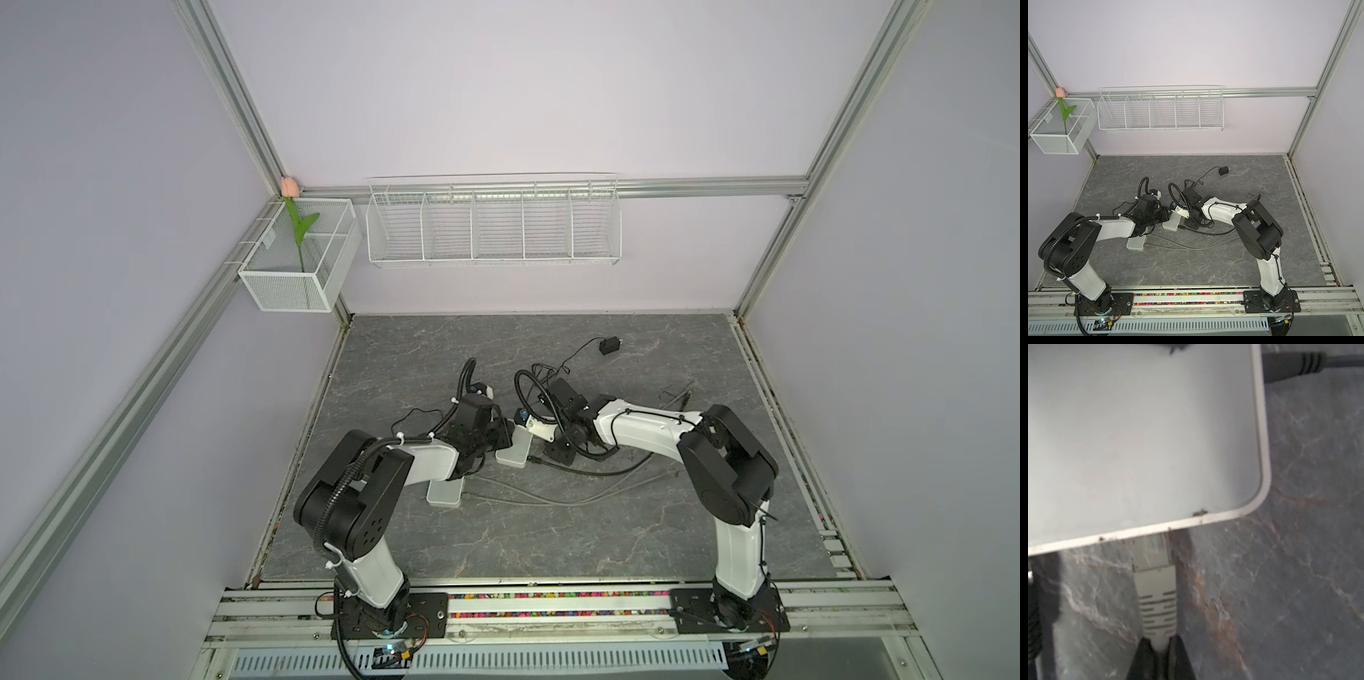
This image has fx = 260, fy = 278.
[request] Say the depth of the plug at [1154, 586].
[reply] 0.076 meters
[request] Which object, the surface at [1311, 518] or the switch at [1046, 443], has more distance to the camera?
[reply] the surface at [1311, 518]
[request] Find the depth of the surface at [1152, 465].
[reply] 0.071 meters
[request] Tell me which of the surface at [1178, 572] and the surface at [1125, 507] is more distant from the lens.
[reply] the surface at [1178, 572]
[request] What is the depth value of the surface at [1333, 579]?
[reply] 0.115 meters
